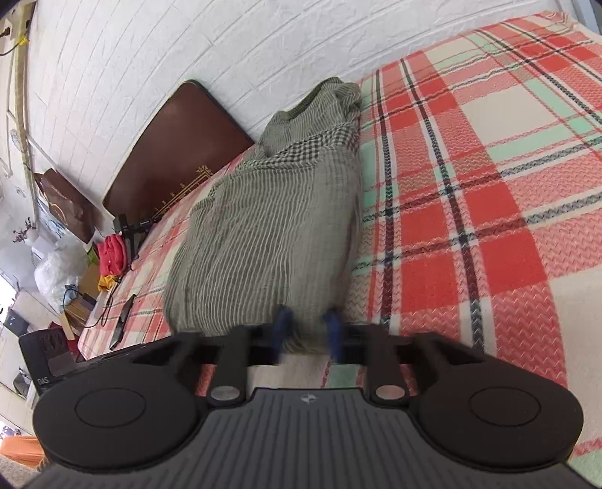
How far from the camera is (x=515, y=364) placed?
0.291ft

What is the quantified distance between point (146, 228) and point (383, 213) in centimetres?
99.8

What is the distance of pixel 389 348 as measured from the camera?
0.080 metres

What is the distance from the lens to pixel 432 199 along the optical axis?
0.189 m

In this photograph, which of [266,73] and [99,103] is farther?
[99,103]

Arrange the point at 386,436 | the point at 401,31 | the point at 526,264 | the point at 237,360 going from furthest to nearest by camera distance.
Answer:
the point at 401,31, the point at 526,264, the point at 237,360, the point at 386,436

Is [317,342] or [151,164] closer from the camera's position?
[317,342]

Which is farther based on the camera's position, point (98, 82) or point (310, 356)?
point (98, 82)

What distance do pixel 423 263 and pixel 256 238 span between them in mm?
135

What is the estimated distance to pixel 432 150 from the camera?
0.222 meters

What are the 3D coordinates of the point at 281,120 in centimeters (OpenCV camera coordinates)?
(-4.8, -22.2, 47.4)

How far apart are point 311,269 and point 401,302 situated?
0.055m

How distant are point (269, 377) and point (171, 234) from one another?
0.604 metres

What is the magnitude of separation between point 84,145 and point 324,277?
1141mm

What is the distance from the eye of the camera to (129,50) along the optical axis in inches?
19.17

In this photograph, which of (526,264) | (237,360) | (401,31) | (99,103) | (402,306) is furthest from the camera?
(99,103)

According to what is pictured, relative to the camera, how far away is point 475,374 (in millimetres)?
59

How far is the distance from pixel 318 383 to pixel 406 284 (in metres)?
0.076

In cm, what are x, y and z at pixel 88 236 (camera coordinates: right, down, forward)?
(-113.6, -3.8, 112.6)

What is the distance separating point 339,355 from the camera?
0.093 meters

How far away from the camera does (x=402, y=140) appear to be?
10.20 inches

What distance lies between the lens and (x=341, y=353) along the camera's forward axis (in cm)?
9.2

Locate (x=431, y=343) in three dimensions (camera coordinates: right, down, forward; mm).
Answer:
(39, 31, 79)
